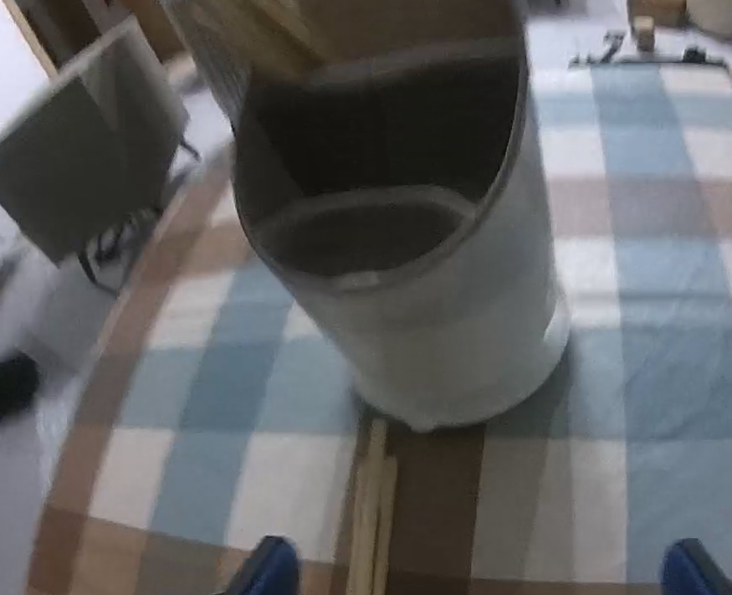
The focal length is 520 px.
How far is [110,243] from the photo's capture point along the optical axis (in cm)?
130.6

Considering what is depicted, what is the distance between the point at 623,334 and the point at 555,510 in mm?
97

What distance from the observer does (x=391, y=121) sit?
0.594 ft

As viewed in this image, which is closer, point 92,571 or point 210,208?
point 92,571

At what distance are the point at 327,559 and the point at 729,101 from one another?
442mm

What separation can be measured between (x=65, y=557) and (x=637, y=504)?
0.347 meters

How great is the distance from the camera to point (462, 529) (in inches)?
7.85

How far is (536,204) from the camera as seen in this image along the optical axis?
0.164m

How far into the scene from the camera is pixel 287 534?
0.748ft

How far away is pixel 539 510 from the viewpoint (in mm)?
192

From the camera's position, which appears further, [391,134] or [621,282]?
[621,282]

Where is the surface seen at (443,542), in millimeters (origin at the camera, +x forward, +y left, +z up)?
(198, -30, -103)

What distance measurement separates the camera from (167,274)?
1.358ft

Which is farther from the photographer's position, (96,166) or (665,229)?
(96,166)

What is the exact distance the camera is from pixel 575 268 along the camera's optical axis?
10.54 inches

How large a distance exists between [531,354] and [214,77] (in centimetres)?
121.1

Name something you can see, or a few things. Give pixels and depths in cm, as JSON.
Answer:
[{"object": "white utensil holder", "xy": [462, 289], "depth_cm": 16.3}, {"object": "checked tablecloth", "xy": [678, 365], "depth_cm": 20.9}]

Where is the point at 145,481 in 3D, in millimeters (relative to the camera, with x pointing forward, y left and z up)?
(284, 141, -103)
